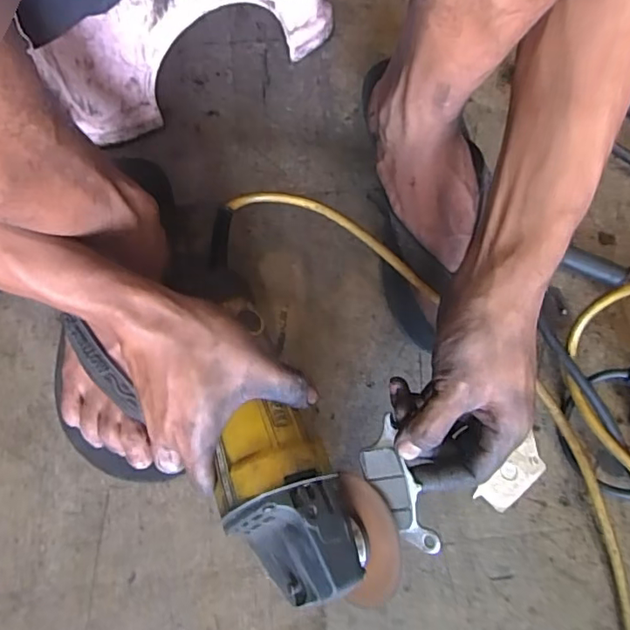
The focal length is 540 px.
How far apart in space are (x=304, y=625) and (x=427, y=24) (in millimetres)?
380

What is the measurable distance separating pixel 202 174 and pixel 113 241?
0.585ft

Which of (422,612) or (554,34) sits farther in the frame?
(422,612)

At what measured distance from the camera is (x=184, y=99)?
528 mm

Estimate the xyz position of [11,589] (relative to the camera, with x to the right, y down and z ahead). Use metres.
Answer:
(-0.210, 0.190, 0.372)

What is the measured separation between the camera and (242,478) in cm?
30.7

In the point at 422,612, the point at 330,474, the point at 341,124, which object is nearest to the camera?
the point at 330,474

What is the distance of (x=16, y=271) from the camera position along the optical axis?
0.932 feet

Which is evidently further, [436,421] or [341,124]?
[341,124]

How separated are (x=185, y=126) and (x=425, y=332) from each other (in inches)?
11.89

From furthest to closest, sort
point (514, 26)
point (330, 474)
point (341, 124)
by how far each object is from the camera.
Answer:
point (341, 124) → point (330, 474) → point (514, 26)

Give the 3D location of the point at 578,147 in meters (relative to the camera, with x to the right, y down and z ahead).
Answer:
(0.138, -0.087, 0.281)

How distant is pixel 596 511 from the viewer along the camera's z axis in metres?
0.381

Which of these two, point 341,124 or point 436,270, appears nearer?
point 436,270

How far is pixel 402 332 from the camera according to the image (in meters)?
0.443

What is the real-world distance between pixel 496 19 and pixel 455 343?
0.161m

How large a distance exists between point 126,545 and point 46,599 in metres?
0.062

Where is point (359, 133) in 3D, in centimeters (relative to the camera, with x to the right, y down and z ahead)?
(4.3, -17.7, 52.1)

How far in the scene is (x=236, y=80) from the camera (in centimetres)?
54.2

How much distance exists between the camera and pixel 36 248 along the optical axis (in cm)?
28.6

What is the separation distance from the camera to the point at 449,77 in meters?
0.316

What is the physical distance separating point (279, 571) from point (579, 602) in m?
0.216

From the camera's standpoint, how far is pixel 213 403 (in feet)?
1.022
